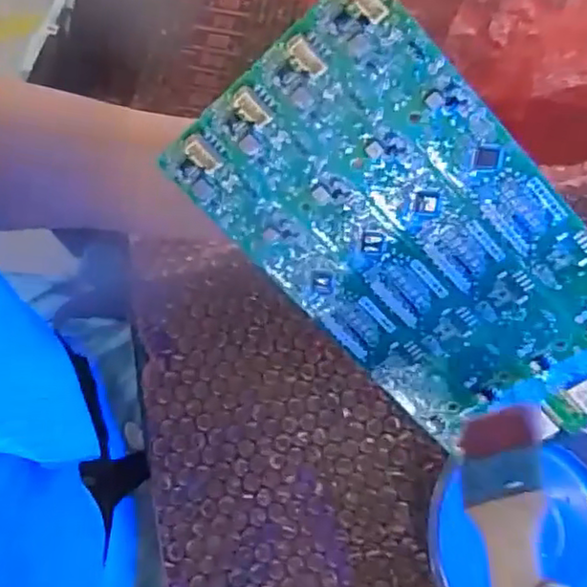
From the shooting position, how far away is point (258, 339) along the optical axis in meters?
0.417

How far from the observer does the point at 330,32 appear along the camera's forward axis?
0.700ft

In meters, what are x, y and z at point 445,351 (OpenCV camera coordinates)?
(0.062, 0.023, 0.275)

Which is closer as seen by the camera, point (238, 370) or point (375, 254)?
point (375, 254)

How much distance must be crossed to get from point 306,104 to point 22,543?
19.8 centimetres

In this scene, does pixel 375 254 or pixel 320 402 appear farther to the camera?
pixel 320 402

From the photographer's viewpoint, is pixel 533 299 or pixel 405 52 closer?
pixel 405 52

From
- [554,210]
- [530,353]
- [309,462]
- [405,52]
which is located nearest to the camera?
[405,52]

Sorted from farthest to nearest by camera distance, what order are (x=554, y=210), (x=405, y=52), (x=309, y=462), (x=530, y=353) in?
(x=309, y=462), (x=530, y=353), (x=554, y=210), (x=405, y=52)

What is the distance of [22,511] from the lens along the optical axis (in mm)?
254

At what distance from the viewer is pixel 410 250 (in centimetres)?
25.3

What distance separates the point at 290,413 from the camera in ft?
1.339

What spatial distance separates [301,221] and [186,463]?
0.206m

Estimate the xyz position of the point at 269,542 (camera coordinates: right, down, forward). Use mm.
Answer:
(-15, 143, 386)

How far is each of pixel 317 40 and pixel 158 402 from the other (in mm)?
258

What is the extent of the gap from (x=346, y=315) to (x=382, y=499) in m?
0.174

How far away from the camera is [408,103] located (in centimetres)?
22.3

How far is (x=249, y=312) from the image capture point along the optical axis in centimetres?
41.6

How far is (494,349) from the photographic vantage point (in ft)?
0.894

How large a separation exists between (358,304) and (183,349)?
175 mm

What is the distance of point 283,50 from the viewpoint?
21.8 cm

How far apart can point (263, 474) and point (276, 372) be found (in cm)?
6.1

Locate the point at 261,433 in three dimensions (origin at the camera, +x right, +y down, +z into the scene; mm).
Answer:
(-20, 85, 404)
